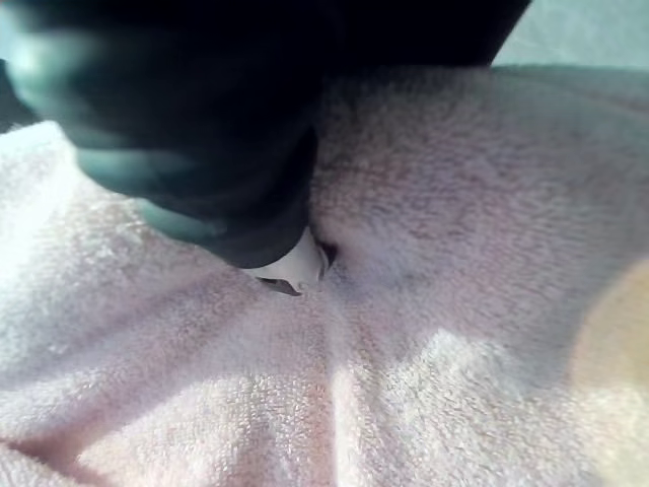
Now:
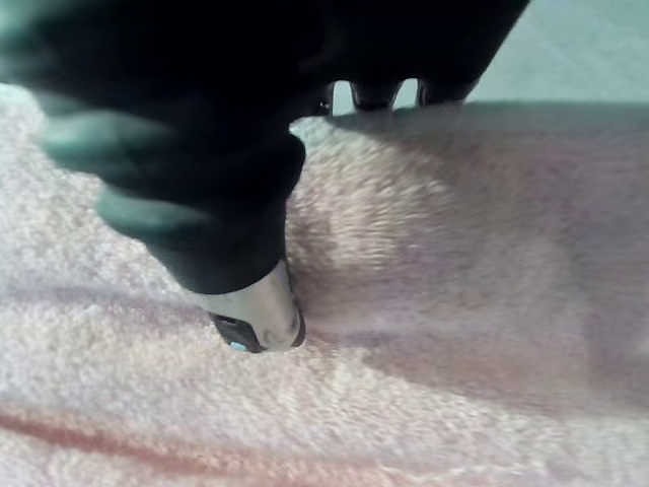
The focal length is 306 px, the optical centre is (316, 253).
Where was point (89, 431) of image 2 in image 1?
out of view
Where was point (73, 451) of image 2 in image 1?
out of view
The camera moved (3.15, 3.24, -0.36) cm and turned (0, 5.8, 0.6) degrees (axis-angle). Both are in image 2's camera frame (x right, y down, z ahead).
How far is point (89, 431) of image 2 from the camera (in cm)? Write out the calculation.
In image 1: out of view, so can't triangulate
Depth by eye ≈ 11.9 cm
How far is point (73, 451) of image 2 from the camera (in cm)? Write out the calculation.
In image 1: out of view, so can't triangulate
Depth by eye ≈ 12.0 cm
